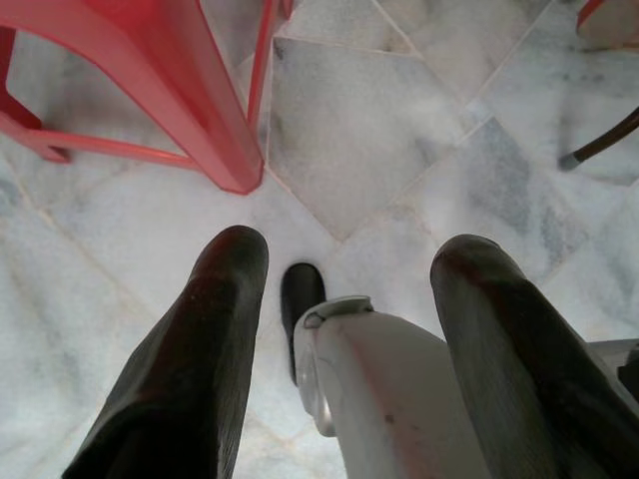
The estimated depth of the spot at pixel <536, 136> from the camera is 0.68 metres.
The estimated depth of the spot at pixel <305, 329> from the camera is 0.31 metres.
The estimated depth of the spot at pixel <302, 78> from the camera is 0.65 metres.
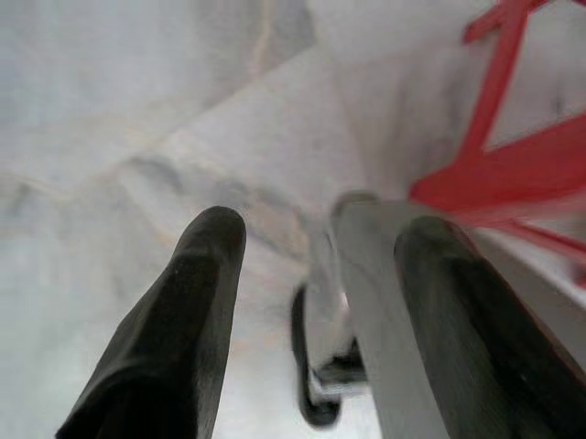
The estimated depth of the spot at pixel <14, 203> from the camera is 0.52 metres.
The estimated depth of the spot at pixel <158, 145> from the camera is 0.54 metres.
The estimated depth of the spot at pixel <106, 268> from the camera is 0.53 metres.
